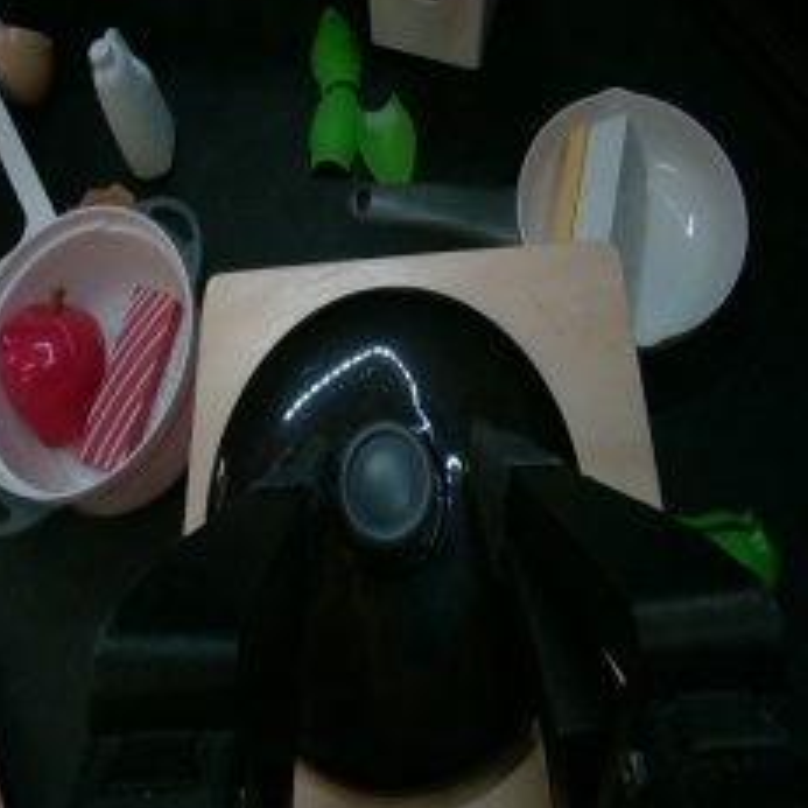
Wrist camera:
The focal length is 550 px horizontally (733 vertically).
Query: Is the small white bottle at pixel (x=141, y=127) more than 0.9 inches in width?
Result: Yep.
